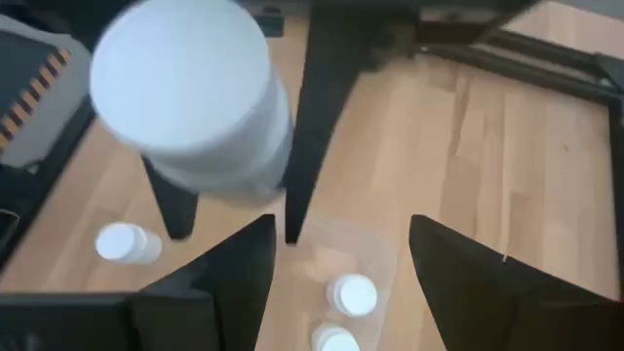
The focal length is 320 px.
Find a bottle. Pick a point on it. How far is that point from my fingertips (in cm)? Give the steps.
Where the fingertips would meet: at (342, 226), depth ≈ 10.9 cm
Bottle: at (129, 245), depth ≈ 30.4 cm
Ahead = object depth - fingertip depth = 30.4 - 10.9 = 19.5 cm
Right of the fingertips ≈ -18.8 cm
Down from the fingertips ≈ 5.2 cm
Distance = sqrt(ahead^2 + right^2 + down^2) = sqrt(19.5^2 + (-18.8)^2 + 5.2^2) = 27.6 cm
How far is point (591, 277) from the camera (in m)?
0.395
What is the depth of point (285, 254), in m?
0.379
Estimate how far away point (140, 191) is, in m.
0.392
